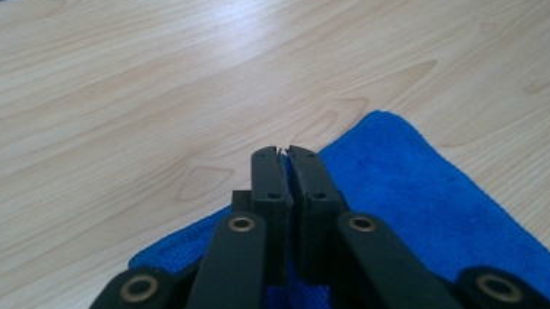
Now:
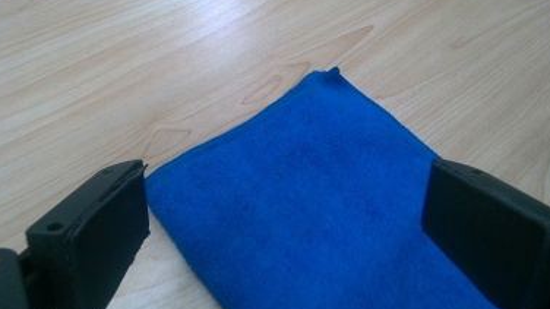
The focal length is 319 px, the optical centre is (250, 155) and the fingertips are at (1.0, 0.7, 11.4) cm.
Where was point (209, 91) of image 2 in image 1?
[256, 124]
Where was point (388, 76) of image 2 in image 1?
[456, 121]
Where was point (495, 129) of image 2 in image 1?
out of view
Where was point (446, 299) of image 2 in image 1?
out of view
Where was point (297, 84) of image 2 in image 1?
[356, 124]
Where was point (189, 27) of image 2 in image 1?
[233, 47]
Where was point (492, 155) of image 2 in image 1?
out of view
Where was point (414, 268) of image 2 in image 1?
out of view
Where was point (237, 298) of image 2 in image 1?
out of view
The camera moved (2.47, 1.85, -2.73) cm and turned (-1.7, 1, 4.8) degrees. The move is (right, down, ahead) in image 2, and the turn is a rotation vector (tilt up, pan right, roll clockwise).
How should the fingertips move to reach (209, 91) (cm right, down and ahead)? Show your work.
Same point in image 1: (256, 124)
Lens distortion: small
Corrected for the turn = (256, 124) rotated by (1.7, -1, -4.8) degrees = (247, 114)
Shift in x = 247 - 209 = 38 px
Pixels from centre = 247 - 250 = -3 px
Depth = (focal length × move right - pixels from centre × move ahead) / shift = (319 × 2.47 - (-3) × (-2.73)) / 38 = (787.93 - 8.19) / 38 = 779.74 / 38 = 20.5 cm
Right of the camera = (x - centre x) × depth / focal length = (209 - 250) × 20.5 / 319 = -2.6 cm
Down from the camera = (y - centre y) × depth / focal length = (91 - 155) × 20.5 / 319 = -4.1 cm
From the fingertips = (right, down, depth) - fingertips = (-2.6, -4.1, 20.5) - (1.0, 0.7, 11.4) = (-3.6, -4.8, 9.1) cm
If I closed now, would that point be between the fingertips? no
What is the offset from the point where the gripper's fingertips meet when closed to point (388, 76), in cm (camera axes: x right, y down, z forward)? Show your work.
Same point in image 1: (456, 121)
Lens distortion: small
Corrected for the turn = (456, 121) rotated by (1.7, -1, -4.8) degrees = (445, 95)
Shift in x = 445 - 388 = 57 px
Pixels from centre = 445 - 250 = 195 px
Depth = (focal length × move right - pixels from centre × move ahead) / shift = (319 × 2.47 - 195 × (-2.73)) / 57 = (787.93 - (-532.35)) / 57 = 1320.28 / 57 = 23.2 cm
Right of the camera = (x - centre x) × depth / focal length = (388 - 250) × 23.2 / 319 = 10.0 cm
Down from the camera = (y - centre y) × depth / focal length = (76 - 155) × 23.2 / 319 = -5.7 cm
From the fingertips = (right, down, depth) - fingertips = (10.0, -5.7, 23.2) - (1.0, 0.7, 11.4) = (9.0, -6.4, 11.8) cm
If I closed now, would that point be between the fingertips? no
